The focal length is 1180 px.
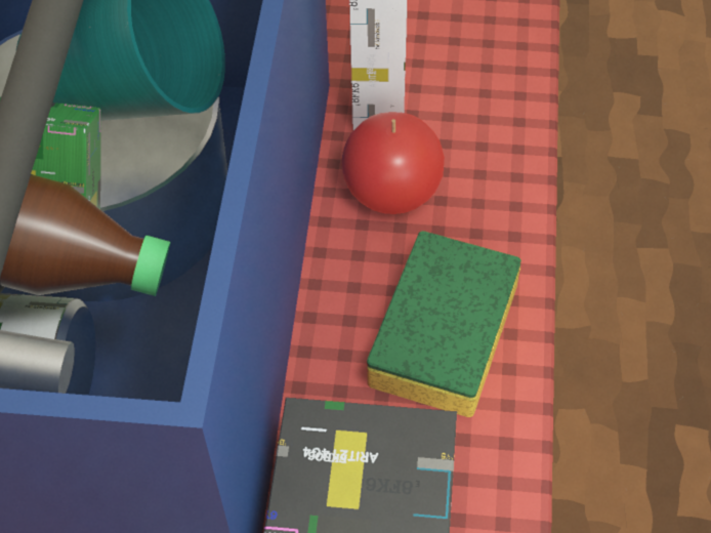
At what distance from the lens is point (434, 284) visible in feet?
2.44

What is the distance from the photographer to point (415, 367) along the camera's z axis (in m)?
0.71

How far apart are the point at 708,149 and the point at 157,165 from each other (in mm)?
1466

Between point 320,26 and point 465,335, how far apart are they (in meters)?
0.23

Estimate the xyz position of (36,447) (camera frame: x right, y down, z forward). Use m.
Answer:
(-0.136, 0.077, 0.507)

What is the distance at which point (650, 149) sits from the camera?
2.08 meters

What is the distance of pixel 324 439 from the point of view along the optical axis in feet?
2.13

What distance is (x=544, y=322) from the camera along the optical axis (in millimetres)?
762

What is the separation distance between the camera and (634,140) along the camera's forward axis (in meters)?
2.09

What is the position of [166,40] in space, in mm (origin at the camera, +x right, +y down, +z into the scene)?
(-112, -134, 706)

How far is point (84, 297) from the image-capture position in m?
0.77

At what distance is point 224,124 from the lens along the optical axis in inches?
33.87

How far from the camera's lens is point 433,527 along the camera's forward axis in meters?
0.62

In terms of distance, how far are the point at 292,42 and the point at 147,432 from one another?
268 millimetres

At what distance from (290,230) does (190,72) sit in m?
0.11

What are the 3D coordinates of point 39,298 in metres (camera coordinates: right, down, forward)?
(-0.185, 0.019, 0.698)

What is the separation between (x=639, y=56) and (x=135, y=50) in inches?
68.37
